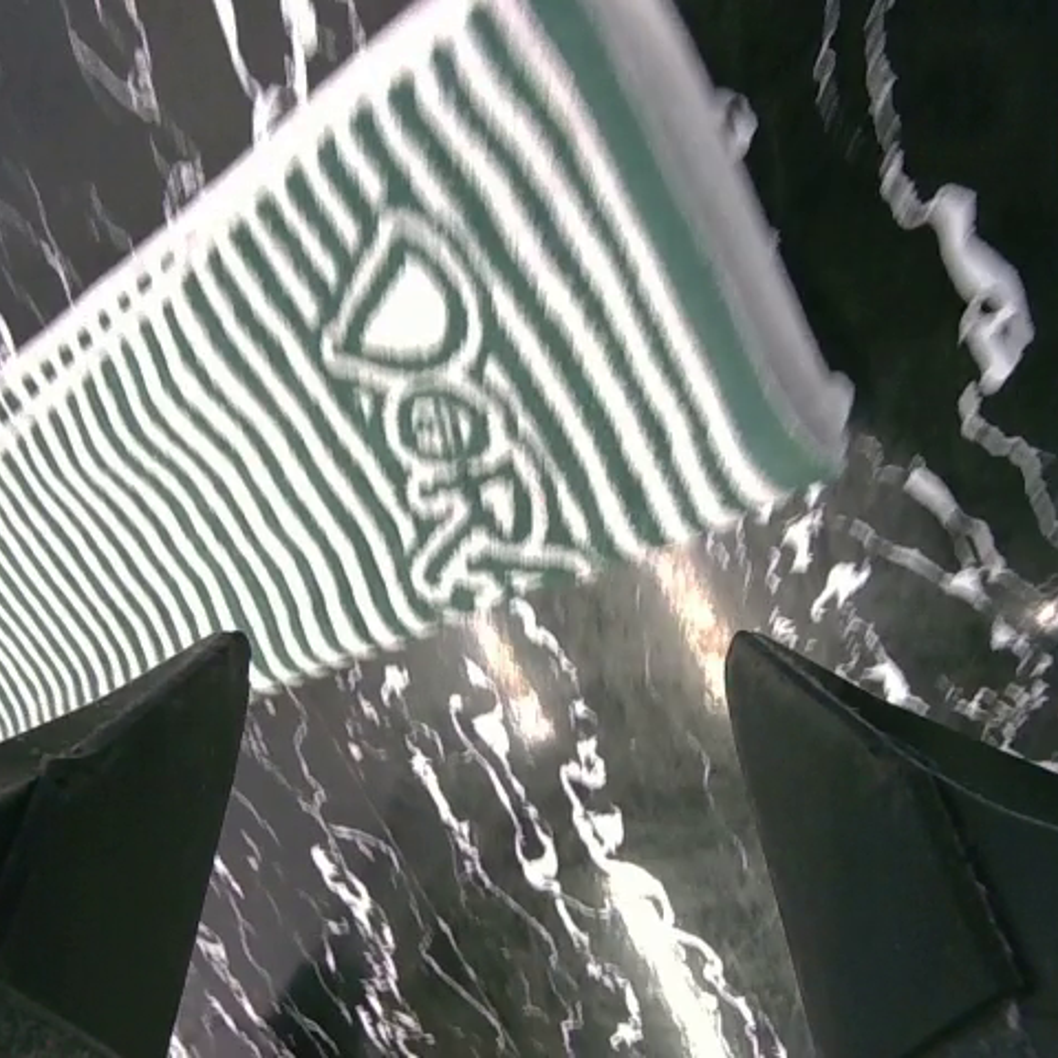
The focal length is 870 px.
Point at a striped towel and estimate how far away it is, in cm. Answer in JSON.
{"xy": [470, 347], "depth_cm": 28.7}
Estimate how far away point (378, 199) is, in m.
0.280
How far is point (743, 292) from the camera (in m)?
0.245
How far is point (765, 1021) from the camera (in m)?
0.369
